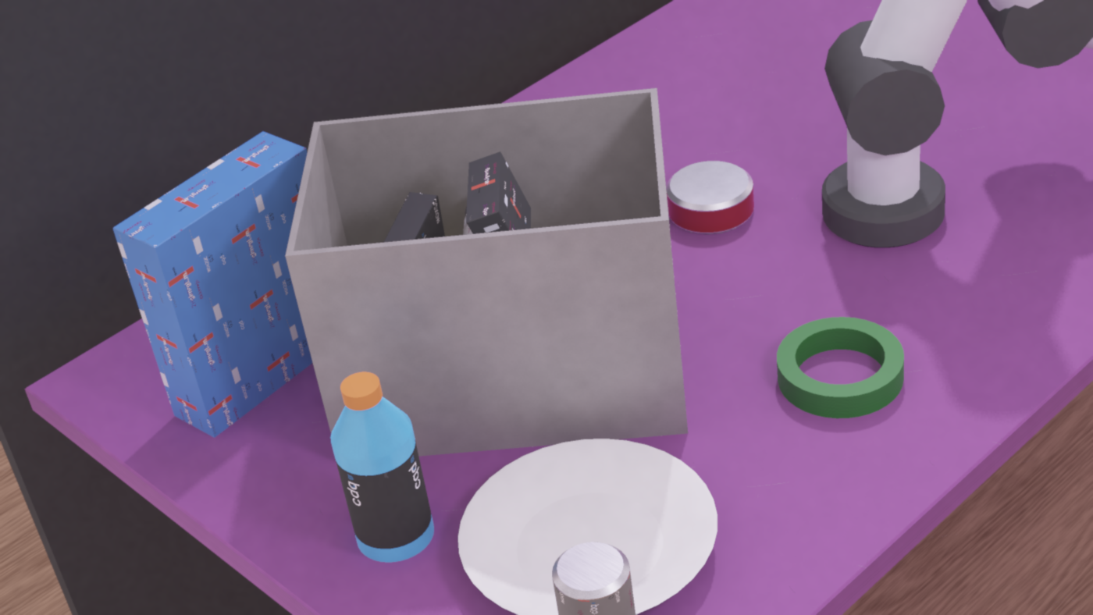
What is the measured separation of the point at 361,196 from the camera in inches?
61.24

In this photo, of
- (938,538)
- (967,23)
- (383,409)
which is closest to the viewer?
(383,409)

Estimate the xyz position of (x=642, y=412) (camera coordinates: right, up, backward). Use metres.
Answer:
(0.081, -0.088, -1.453)

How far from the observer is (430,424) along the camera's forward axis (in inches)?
57.57

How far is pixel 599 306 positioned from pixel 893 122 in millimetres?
364

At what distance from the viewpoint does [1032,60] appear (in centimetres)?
161.8

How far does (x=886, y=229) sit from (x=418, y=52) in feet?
1.940

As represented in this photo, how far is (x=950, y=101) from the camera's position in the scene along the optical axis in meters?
1.831

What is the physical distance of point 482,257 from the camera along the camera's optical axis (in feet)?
4.450

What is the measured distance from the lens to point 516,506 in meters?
1.407

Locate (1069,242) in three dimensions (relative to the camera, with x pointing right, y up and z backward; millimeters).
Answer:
(486, 61, -1614)

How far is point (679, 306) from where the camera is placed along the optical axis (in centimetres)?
160.7

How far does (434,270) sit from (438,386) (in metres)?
0.119

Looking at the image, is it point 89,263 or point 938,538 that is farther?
point 938,538

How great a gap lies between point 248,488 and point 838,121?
74.7cm

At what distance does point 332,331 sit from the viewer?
140.2cm

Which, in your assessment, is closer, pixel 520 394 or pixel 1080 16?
pixel 520 394
